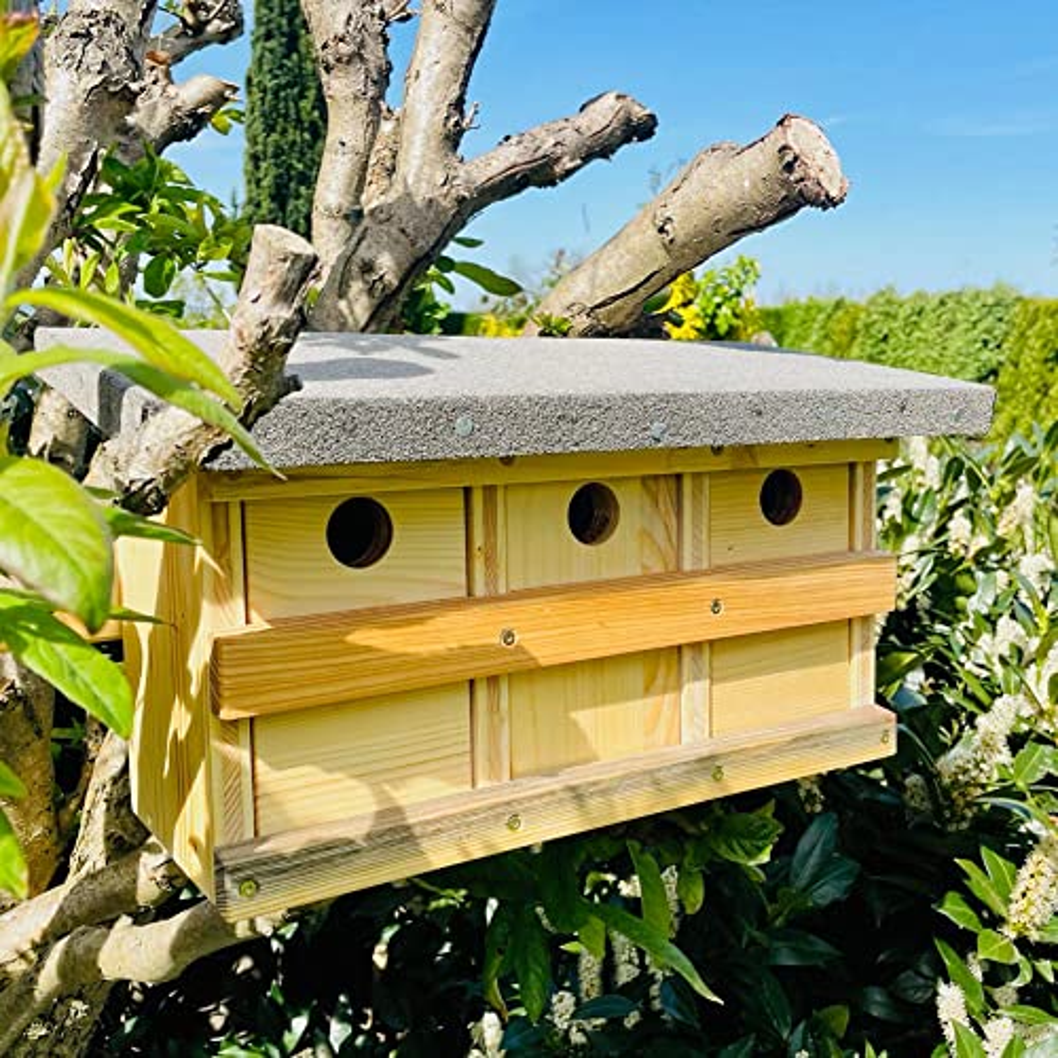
What depth would a depth sensor at the camera report for the gray roof seen at (555,398) in meters? Just the number.
=> 0.931
Work out how far the horizontal wood slat seen at (530,629) is from the camera's viewpoint. Give it in meters. Just the number.
=> 0.986
What's the z-distance of the birdhouse seen at (508,599) from the camera in meters? Just the number.
=> 0.981
Now find how far the gray roof seen at (555,398) is from the tree branch seen at (455,204). Give it in meters. Just the number.
=> 0.397
Can you tell if the wooden plank seen at (534,466) is closer to the camera than the tree branch seen at (455,204)? Write 1 for yes and 0 for no.
=> 1
Compute the depth of the vertical wood batten seen at (498,684) in camera coordinates. Give it in meters. Just the number.
=> 0.992
Checking: how far is the horizontal wood slat seen at (530,629) from the wooden plank seen at (534,466) in meters? Just the number.
=> 0.084
